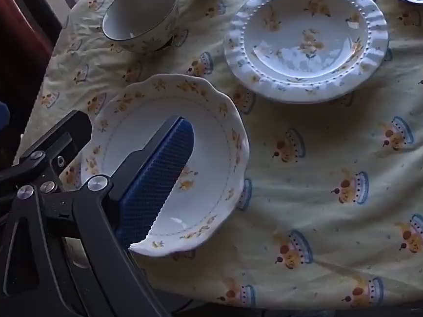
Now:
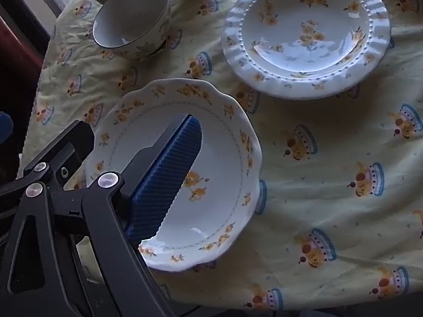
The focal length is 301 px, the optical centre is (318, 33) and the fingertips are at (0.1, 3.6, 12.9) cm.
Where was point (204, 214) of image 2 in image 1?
[188, 205]
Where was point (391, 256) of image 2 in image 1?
[368, 266]
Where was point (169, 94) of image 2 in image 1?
[168, 88]
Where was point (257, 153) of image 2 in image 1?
[245, 150]
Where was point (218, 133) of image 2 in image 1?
[211, 129]
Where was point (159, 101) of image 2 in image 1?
[158, 94]
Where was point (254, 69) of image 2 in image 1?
[251, 71]
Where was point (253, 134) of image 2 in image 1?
[244, 133]
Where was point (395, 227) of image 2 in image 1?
[375, 237]
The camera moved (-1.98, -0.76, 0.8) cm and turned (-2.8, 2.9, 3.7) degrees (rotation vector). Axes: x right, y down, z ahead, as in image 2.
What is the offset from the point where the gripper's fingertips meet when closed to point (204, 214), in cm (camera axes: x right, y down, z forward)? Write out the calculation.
Match in image 1: (188, 205)
Lens distortion: significant, but it mostly cancels in the depth
With the camera's turn undone = (188, 205) rotated by (2.8, -2.9, -3.7) degrees = (184, 198)
Shift in x = 184 - 204 = -20 px
Pixels from centre = 184 - 318 = -134 px
Depth = (focal length × move right - pixels from centre × move ahead) / shift = (301 × (-1.98) - (-134) × 0.8) / (-20) = (-595.98 - (-107.2)) / (-20) = -488.78 / (-20) = 24.4 cm
Right of the camera ≈ -11.4 cm
Down from the camera ≈ 18.0 cm
From the fingertips = (right, down, depth) - fingertips = (-11.4, 18.0, 24.4) - (0.1, 3.6, 12.9) = (-11.5, 14.4, 11.5) cm
Would closing now pinch that exact spot? no
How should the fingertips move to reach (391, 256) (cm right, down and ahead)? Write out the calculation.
Match in image 1: (368, 266)
Lens distortion: too large to triangulate
Depth ≈ 21.6 cm
Right of the camera ≈ 6.8 cm
Down from the camera ≈ 20.7 cm
From the fingertips = (right, down, depth) - fingertips = (6.8, 20.7, 21.6) - (0.1, 3.6, 12.9) = (6.7, 17.1, 8.7) cm
Would closing now pinch that exact spot? no
